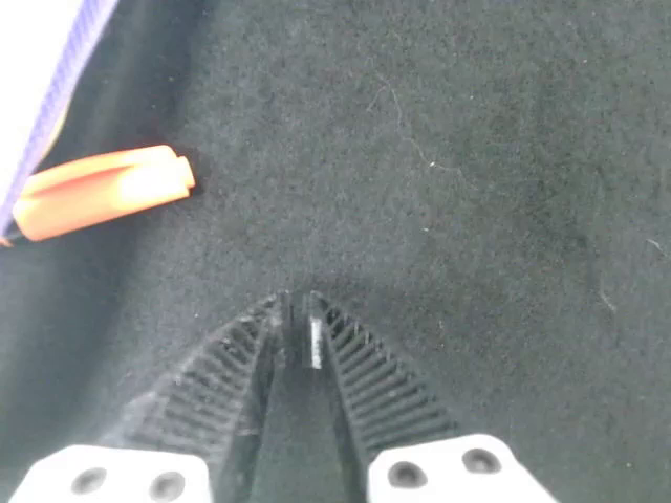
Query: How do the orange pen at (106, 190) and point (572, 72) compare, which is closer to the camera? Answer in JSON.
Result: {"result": "orange pen at (106, 190)"}
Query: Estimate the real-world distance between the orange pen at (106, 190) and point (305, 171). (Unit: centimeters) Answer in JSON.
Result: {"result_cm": 5.7}
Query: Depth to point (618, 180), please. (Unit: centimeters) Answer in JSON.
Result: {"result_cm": 16.8}
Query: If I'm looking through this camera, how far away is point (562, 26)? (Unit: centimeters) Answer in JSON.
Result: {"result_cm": 15.9}
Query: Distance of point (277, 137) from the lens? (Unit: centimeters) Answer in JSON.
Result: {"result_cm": 14.7}
